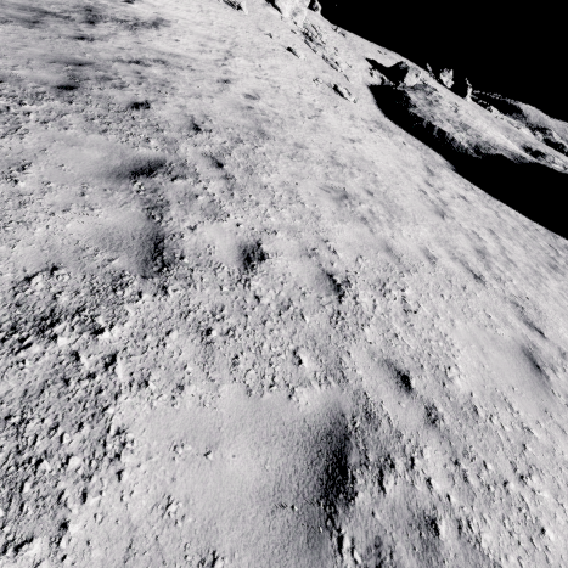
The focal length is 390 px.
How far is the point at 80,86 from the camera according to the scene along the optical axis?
6171 millimetres

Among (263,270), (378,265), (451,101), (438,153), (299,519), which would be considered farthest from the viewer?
(451,101)

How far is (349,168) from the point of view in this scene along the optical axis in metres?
9.90

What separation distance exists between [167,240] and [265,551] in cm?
287

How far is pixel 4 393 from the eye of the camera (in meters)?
2.24

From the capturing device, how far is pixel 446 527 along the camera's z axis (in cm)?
297

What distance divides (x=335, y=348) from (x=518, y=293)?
5762 mm

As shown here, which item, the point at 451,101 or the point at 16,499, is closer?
the point at 16,499

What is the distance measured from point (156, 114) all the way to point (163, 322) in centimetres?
488

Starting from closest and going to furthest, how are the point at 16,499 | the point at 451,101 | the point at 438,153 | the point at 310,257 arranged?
the point at 16,499 → the point at 310,257 → the point at 438,153 → the point at 451,101

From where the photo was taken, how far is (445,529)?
2953mm

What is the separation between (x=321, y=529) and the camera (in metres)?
2.53

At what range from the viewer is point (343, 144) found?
12.0m

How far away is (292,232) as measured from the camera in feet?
17.7

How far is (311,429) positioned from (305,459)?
0.83 ft

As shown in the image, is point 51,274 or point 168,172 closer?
point 51,274

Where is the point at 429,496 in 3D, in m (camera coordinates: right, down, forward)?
(1.06, 1.56, 3.10)

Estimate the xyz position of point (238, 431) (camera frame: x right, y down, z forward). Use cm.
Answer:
(-33, 103, 279)

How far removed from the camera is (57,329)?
271 cm

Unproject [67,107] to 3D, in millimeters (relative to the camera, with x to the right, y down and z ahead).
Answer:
(-3237, -2638, 5377)

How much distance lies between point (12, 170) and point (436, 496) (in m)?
4.88

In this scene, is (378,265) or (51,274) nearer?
(51,274)

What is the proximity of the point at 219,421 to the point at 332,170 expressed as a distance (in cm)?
731
